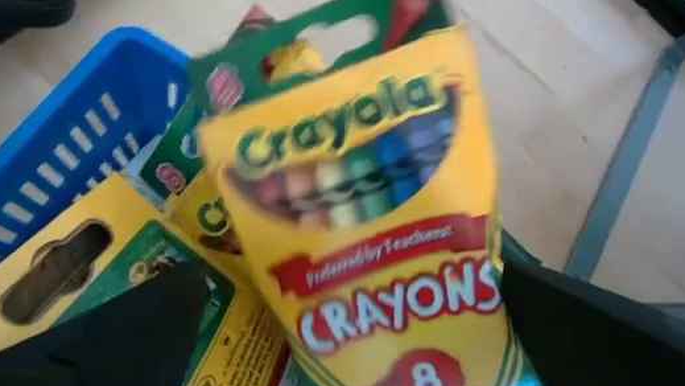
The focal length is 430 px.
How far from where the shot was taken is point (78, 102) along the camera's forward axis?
0.124 meters

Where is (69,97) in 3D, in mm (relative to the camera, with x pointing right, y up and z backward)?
(-80, 28, -120)

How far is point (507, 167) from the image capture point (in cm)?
23.7

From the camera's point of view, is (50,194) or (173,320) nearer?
(173,320)

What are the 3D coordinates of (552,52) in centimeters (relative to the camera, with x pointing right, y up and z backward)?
(12.8, 8.6, -27.0)

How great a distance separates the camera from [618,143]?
0.878 ft

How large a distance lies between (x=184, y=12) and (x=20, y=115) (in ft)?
0.283

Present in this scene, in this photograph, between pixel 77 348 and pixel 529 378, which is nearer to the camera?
pixel 77 348

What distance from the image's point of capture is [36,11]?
143 mm

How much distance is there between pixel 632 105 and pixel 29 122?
0.318 metres

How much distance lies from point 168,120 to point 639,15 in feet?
1.047

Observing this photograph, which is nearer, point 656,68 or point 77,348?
point 77,348

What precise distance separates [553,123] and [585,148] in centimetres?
2.4

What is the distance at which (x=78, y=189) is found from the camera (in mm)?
146

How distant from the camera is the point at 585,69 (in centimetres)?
27.5

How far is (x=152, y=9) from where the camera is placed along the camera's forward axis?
19.8 centimetres

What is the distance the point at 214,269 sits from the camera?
112 mm
